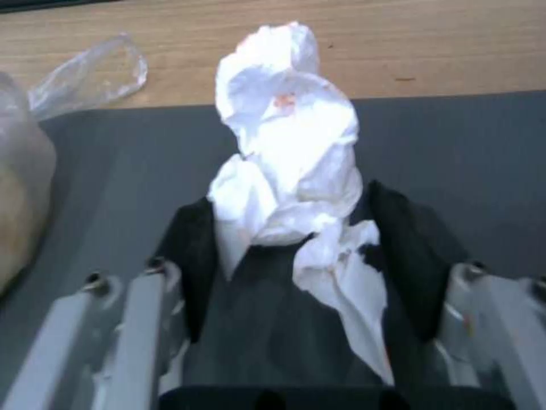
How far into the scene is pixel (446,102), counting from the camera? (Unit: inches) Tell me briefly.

It's 6.3 inches away.

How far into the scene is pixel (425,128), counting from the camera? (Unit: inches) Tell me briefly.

It's 5.9 inches away.

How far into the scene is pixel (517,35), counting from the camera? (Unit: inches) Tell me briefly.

It's 8.0 inches away.

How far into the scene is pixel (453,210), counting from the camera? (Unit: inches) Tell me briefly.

It's 4.9 inches away.

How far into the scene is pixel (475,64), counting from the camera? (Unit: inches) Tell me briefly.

It's 7.2 inches away.

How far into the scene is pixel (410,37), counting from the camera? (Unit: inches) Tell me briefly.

It's 7.7 inches away.

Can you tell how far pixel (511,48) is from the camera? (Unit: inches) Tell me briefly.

It's roughly 7.6 inches from the lens.

